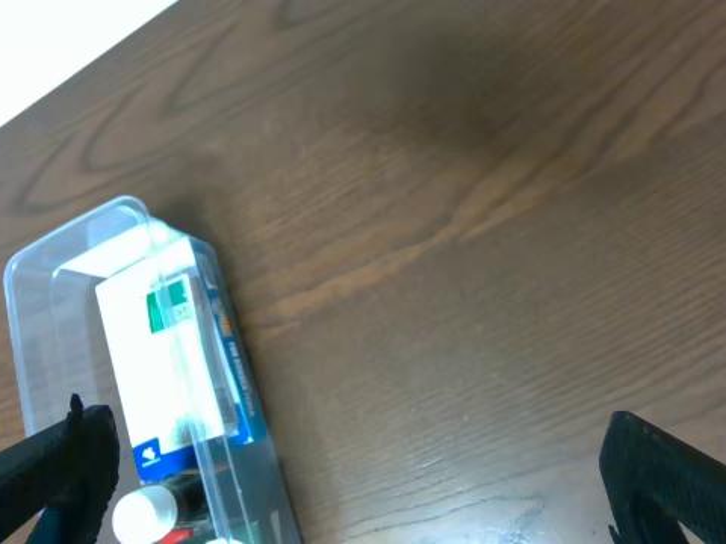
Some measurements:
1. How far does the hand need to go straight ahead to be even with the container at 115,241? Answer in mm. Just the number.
275
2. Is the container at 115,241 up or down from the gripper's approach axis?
down
